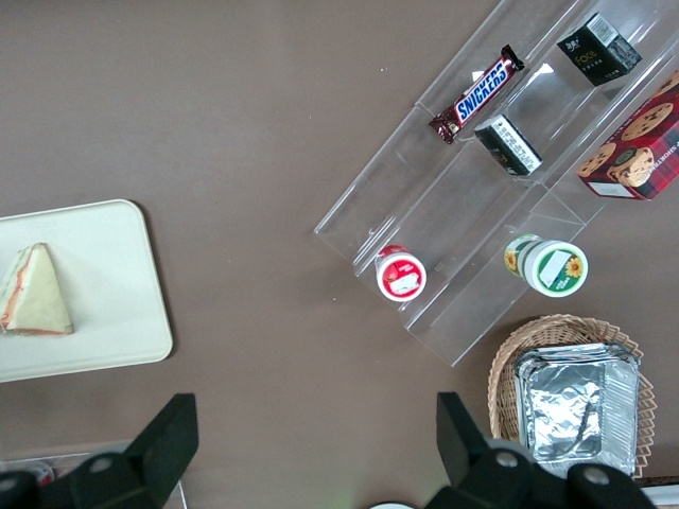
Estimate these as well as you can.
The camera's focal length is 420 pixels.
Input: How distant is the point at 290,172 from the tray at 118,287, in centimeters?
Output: That's roughly 30.8 cm.
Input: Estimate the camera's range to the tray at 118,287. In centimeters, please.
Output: The tray at 118,287 sits about 62.5 cm away.
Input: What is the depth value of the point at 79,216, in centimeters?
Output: Approximately 60.7 cm.
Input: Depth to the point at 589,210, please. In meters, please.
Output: The point at 589,210 sits about 0.563 m away.
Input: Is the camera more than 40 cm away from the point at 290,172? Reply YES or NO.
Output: YES
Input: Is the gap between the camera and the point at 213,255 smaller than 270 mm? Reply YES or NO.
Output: NO
